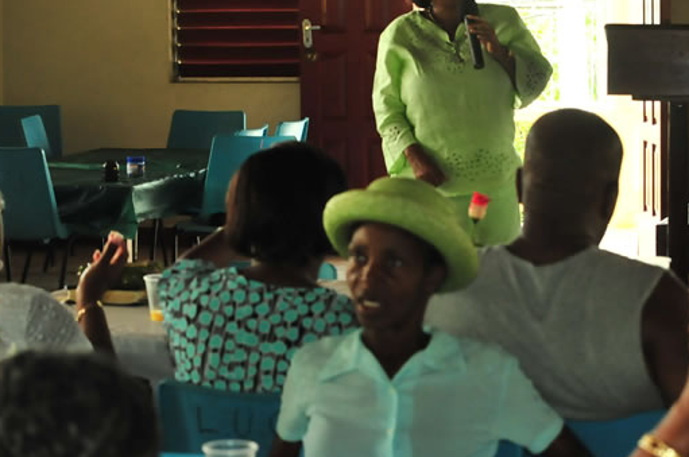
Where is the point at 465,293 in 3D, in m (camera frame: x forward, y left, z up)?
(2.82, -0.23, -0.12)

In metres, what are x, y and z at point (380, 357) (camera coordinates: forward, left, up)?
(2.58, -0.06, -0.22)

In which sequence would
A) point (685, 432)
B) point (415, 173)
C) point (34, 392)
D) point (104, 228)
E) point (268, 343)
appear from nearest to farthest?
point (34, 392)
point (685, 432)
point (268, 343)
point (415, 173)
point (104, 228)

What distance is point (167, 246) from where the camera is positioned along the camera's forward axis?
972cm

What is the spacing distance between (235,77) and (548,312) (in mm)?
7656

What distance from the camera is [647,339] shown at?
2674mm

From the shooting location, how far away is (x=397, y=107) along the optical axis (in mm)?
5163

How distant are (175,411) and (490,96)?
2.39m

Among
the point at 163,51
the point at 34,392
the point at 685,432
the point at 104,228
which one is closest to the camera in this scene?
the point at 34,392

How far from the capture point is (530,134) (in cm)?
290

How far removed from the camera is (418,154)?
198 inches

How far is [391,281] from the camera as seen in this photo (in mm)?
2591

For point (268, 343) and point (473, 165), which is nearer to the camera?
point (268, 343)

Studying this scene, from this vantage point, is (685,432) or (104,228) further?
(104,228)

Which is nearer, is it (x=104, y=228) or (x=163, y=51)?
(x=104, y=228)

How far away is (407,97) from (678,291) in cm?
251

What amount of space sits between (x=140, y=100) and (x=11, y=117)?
0.95m

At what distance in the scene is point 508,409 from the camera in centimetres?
250

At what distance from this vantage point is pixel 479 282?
2.82 m

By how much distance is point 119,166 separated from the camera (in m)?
7.99

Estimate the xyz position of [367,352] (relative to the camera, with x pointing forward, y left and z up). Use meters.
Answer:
(2.56, -0.04, -0.21)

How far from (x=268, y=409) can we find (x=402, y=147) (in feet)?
7.53

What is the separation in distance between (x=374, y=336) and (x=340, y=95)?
7.12 metres
